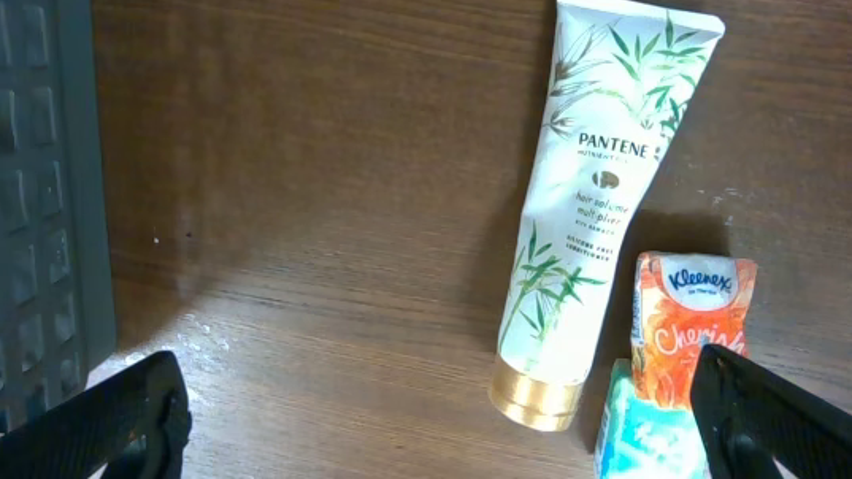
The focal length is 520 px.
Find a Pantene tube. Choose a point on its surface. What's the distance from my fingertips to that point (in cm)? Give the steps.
Where the fingertips would meet: pixel (437, 377), depth ≈ 9.5 cm
Pantene tube: pixel (633, 48), depth ≈ 23.4 cm
Forward = object depth − fingertip depth = 23.4 − 9.5 = 13.9 cm
Right of the fingertips ≈ 8.8 cm
Down from the fingertips ≈ -10.0 cm
Distance = √(forward² + right² + down²) = √(13.9² + 8.8² + (-10.0)²) = 19.3 cm
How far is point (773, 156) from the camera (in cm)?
25.8
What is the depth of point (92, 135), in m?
0.291
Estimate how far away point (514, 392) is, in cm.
26.2
